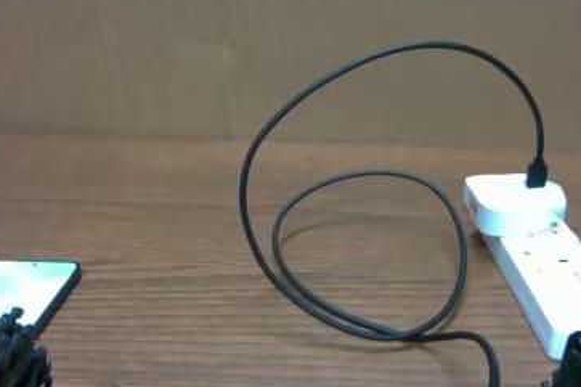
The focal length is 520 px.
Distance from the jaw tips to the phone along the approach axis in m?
0.238 m
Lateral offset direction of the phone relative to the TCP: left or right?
left
